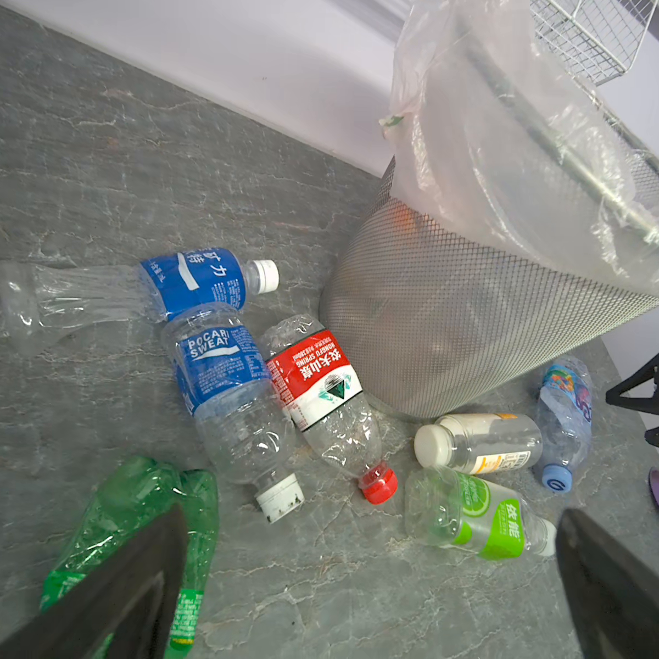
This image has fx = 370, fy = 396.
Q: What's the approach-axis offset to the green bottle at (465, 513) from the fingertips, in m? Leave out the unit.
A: 0.154
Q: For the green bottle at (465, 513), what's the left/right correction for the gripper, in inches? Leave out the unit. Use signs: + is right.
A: 3.6
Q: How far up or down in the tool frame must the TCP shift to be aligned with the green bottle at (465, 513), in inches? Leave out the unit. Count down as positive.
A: 7.5
